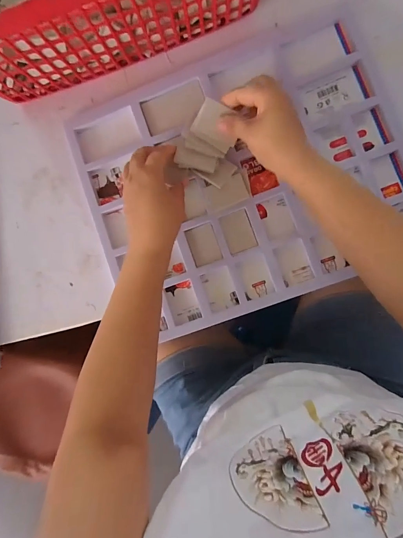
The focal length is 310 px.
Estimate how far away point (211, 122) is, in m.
0.371
